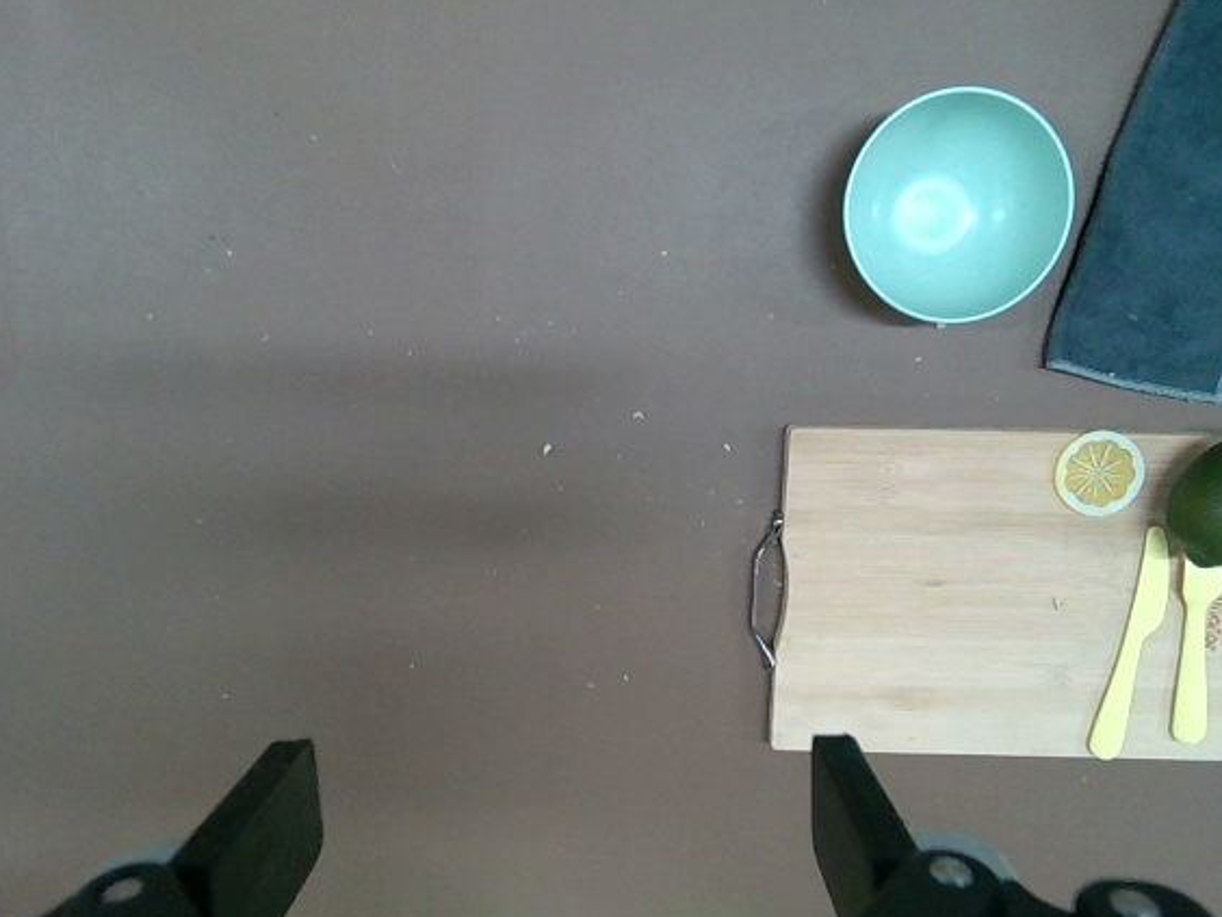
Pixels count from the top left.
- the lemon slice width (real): 5.8 cm.
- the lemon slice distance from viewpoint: 55.4 cm.
